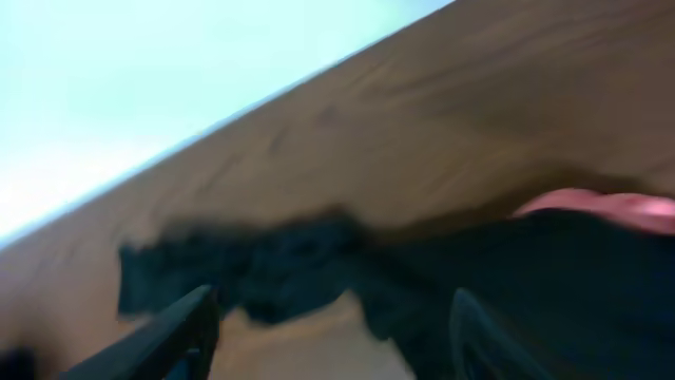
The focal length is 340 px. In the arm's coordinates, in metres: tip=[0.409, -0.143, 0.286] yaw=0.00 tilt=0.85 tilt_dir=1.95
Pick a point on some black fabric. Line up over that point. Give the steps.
Black fabric: at (573, 273)
Where the gripper would land: (448, 312)
Gap right in the picture ≈ 0.111 m
Gap up in the picture ≈ 0.032 m
Picture right, in the arm's axes = (cos(yaw), sin(yaw)) = (cos(0.00), sin(0.00)) = (1.000, 0.000)
Picture up, in the arm's axes = (-sin(yaw), cos(yaw)) = (0.000, 1.000)
Move = gap right * picture right + gap up * picture up = 0.111 * (1.000, 0.000) + 0.032 * (0.000, 1.000) = (0.111, 0.032) m
New position = tip + move = (0.409, -0.143) + (0.111, 0.032) = (0.520, -0.111) m
Distance to move = sqrt(0.111^2 + 0.032^2) = 0.116 m
Lined up already (within 0.02 m)? 0.116 >= 0.02, so no
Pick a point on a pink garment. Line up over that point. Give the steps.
Pink garment: at (643, 211)
Where the gripper would land: (448, 312)
Gap right in the picture ≈ 0.175 m
Gap up in the picture ≈ 0.084 m
Picture right, in the arm's axes = (cos(yaw), sin(yaw)) = (cos(0.00), sin(0.00)) = (1.000, 0.000)
Picture up, in the arm's axes = (-sin(yaw), cos(yaw)) = (0.000, 1.000)
Move = gap right * picture right + gap up * picture up = 0.175 * (1.000, 0.000) + 0.084 * (0.000, 1.000) = (0.175, 0.084) m
New position = tip + move = (0.409, -0.143) + (0.175, 0.084) = (0.584, -0.059) m
Distance to move = sqrt(0.175^2 + 0.084^2) = 0.194 m
Lined up already (within 0.02 m)? 0.194 >= 0.02, so no
